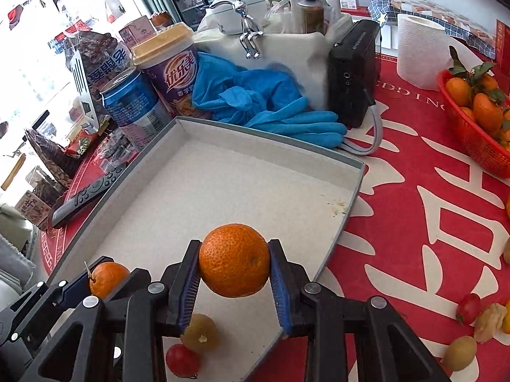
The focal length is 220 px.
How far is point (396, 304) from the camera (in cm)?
10.4
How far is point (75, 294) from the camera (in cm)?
11.7
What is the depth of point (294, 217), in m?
0.16
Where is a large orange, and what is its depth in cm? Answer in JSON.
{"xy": [233, 255], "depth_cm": 9.5}
